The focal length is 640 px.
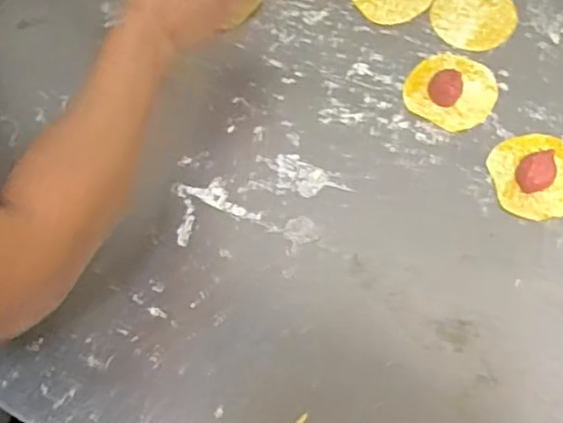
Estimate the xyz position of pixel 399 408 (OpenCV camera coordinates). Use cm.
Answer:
(8.9, 14.8, 47.4)

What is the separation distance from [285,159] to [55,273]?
244 millimetres

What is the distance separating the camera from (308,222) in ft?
1.818

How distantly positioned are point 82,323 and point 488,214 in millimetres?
351

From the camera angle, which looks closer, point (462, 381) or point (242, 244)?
point (462, 381)

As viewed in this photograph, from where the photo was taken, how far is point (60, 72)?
73.5 cm

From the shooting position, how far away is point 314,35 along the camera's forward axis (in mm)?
647

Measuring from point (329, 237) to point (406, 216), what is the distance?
0.070m

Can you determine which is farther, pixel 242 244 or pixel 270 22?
pixel 270 22

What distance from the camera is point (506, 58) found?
0.610 m

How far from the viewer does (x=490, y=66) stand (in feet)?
1.995

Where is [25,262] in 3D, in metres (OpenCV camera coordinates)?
(-0.146, 0.029, 0.381)

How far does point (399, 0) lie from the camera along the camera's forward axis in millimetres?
654

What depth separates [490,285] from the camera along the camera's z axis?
1.687ft

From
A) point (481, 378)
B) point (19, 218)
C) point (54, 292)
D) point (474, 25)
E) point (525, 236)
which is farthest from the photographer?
point (474, 25)

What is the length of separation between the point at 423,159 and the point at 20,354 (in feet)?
1.233

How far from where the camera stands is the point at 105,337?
0.526 metres

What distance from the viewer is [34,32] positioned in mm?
702

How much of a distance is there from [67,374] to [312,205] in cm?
24.1

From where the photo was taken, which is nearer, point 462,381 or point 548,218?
point 462,381

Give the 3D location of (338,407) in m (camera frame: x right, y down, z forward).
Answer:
(0.044, 0.149, 0.482)

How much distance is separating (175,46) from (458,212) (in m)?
0.273

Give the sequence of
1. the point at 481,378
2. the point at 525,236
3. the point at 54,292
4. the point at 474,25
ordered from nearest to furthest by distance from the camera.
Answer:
the point at 54,292, the point at 481,378, the point at 525,236, the point at 474,25
